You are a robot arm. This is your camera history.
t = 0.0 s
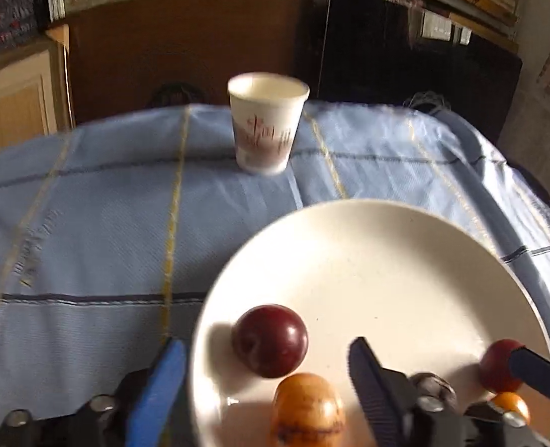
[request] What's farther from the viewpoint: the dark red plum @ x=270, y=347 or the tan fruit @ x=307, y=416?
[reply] Looks like the dark red plum.
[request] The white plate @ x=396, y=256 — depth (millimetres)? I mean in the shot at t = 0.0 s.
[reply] Looks like 230 millimeters.
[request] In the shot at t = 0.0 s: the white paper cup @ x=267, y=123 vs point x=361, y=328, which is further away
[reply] Probably the white paper cup @ x=267, y=123.
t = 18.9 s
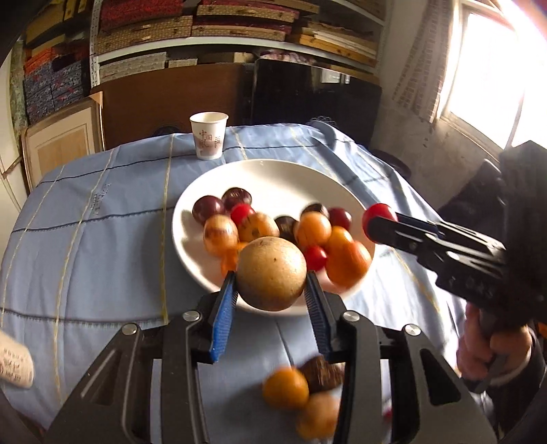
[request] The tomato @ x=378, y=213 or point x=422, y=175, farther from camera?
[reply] My answer is point x=422, y=175.
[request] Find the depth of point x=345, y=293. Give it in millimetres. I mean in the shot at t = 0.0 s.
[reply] The camera is 206 millimeters from point x=345, y=293.
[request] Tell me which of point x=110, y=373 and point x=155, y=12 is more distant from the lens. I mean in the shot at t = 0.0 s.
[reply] Point x=155, y=12 is the more distant one.
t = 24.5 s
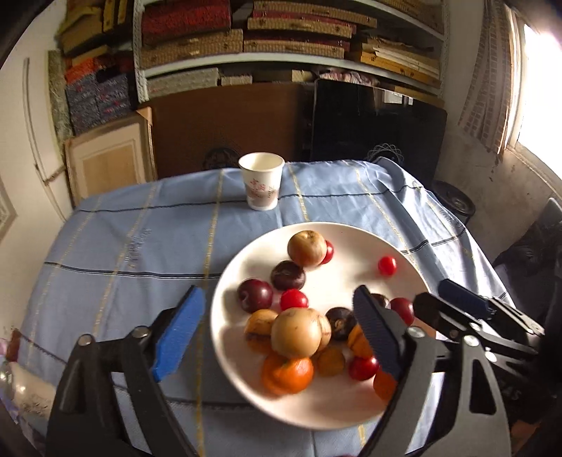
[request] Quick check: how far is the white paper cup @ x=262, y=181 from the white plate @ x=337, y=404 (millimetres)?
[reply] Somewhere around 313 millimeters.
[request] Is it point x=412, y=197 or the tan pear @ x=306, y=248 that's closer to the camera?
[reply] I'd say the tan pear @ x=306, y=248.
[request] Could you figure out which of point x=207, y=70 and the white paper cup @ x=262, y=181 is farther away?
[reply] Point x=207, y=70 is further away.
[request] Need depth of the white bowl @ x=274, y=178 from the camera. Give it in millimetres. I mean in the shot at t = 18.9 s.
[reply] About 341 millimeters.
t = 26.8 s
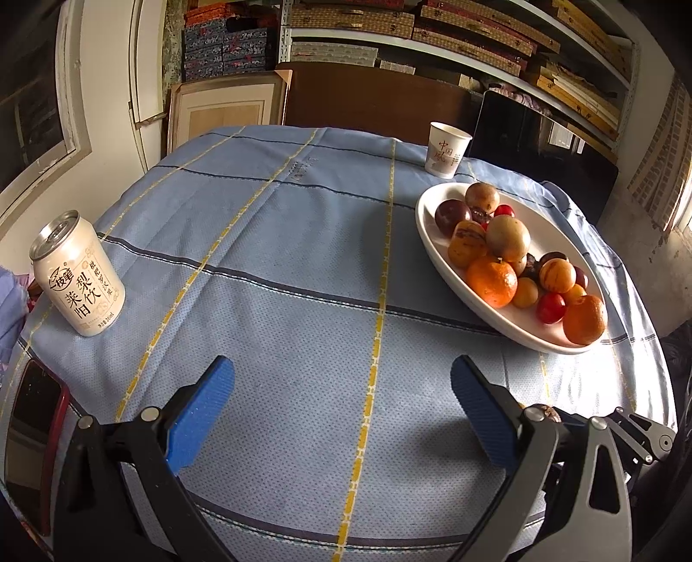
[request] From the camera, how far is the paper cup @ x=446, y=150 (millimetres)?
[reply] It's about 359 millimeters away.
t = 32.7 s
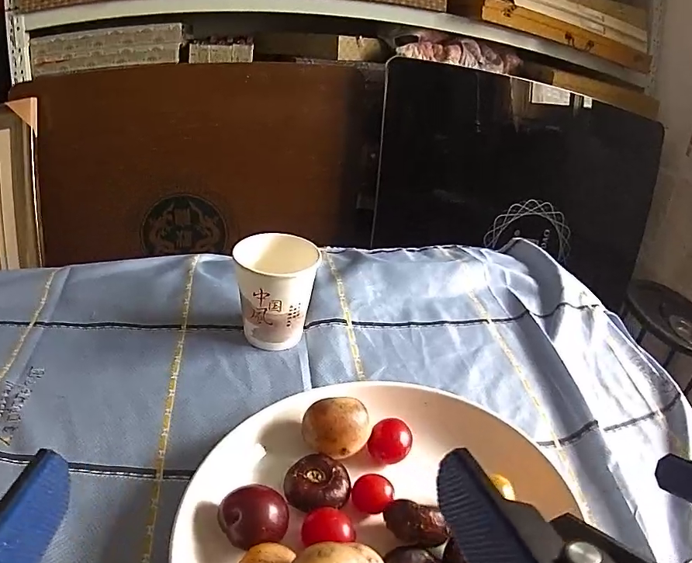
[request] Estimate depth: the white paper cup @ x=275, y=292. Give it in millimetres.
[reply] That's 376 millimeters.
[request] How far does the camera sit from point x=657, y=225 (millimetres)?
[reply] Its depth is about 1385 millimeters.
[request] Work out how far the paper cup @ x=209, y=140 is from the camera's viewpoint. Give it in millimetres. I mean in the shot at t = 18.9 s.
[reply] 358 millimeters or so.
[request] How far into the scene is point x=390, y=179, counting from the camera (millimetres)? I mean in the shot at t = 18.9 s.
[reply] Roughly 423 millimeters from the viewpoint.
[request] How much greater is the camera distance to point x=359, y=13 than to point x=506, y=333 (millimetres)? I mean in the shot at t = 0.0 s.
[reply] Just about 639 millimeters.
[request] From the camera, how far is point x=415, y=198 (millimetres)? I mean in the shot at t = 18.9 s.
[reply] Roughly 375 millimeters from the viewpoint.
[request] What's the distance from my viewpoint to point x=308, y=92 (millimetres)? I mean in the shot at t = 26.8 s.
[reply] I'd estimate 971 millimeters.
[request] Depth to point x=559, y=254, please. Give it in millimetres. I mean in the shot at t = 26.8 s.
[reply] Somewhere near 215 millimeters.
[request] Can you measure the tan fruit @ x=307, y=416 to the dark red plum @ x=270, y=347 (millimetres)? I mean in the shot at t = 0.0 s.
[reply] It comes to 39 millimeters.
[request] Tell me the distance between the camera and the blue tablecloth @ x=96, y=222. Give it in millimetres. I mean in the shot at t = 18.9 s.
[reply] It's about 239 millimeters away.
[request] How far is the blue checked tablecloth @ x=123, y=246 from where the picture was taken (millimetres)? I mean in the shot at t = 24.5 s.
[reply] The camera is 299 millimeters from the blue checked tablecloth @ x=123, y=246.
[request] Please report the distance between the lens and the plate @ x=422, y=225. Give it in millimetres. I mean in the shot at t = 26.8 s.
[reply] Its depth is about 224 millimeters.
